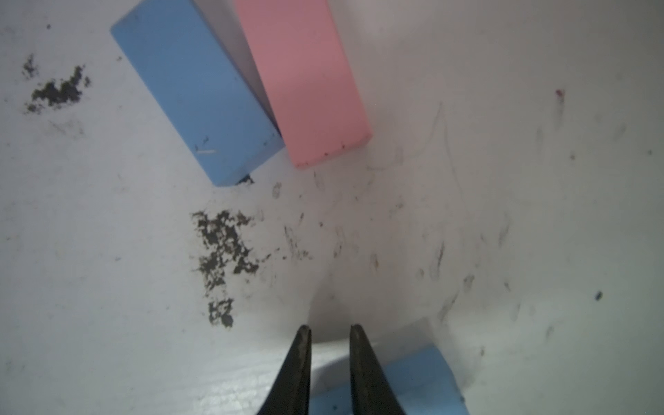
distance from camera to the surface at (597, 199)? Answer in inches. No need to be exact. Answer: 4 inches
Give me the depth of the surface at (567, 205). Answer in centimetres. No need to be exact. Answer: 9 centimetres
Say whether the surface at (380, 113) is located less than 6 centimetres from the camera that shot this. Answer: no
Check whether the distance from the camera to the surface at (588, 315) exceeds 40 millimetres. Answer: yes
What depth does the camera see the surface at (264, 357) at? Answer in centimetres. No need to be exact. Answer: 10 centimetres
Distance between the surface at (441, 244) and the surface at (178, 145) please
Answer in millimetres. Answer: 115 millimetres
